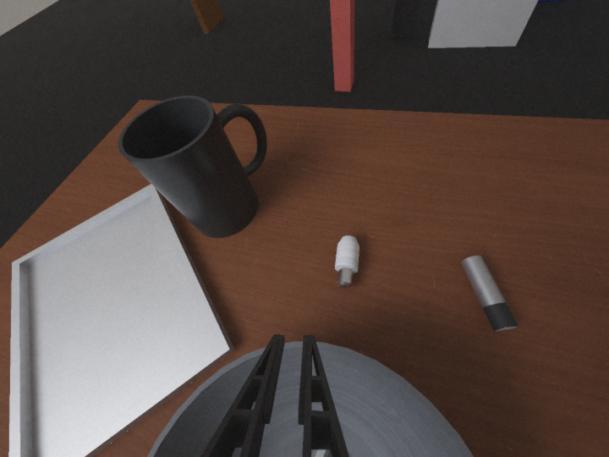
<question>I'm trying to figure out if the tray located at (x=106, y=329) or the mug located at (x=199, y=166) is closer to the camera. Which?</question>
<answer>mug</answer>
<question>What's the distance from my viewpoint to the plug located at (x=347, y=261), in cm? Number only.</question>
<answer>19.5</answer>
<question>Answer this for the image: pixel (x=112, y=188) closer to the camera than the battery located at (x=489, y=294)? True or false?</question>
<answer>false</answer>
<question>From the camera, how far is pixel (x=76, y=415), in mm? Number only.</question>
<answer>183</answer>
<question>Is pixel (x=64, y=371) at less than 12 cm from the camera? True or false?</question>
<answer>false</answer>
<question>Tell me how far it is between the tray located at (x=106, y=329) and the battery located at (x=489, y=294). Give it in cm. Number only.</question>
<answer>29.7</answer>
